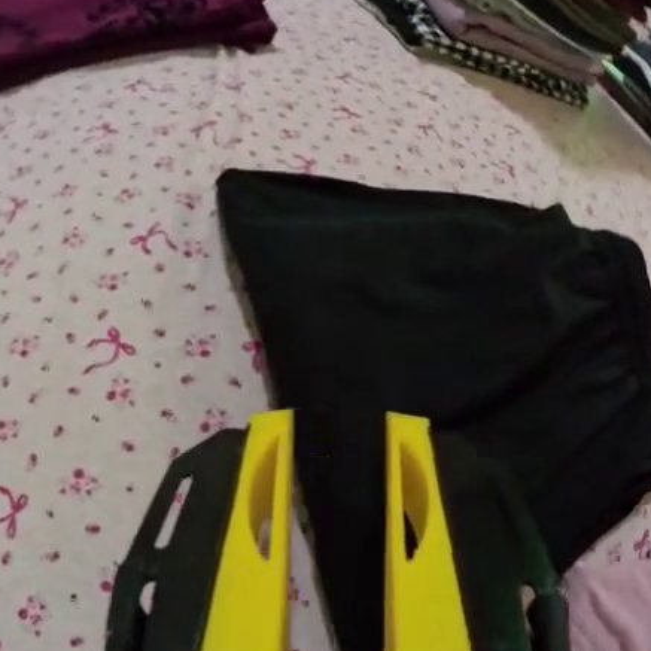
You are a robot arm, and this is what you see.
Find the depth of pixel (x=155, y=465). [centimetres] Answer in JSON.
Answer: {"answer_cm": 25.6}
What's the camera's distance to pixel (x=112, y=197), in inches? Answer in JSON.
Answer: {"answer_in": 14.5}
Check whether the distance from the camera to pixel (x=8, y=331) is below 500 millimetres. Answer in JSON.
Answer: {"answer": true}
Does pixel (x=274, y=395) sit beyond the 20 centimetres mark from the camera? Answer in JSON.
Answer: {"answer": true}
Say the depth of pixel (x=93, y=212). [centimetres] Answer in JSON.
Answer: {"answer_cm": 35.5}
